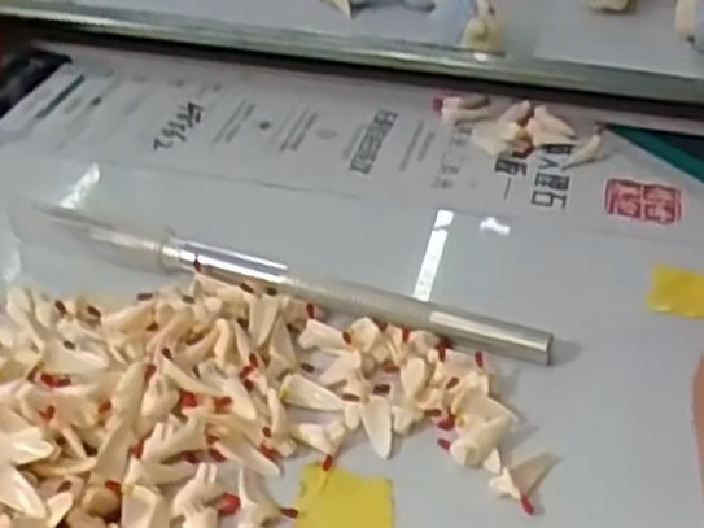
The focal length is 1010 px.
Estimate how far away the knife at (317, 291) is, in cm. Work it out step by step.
Edge pixels: (13, 212), (553, 356)
Physical span across the line of sight ~ 14.1 cm
Span in pixels = sqrt((553 - 13)**2 + (356 - 212)**2) = 559 px
Depth = focal length * physical span / span in pixels = 1010 * 14.1 / 559 = 25.5 cm
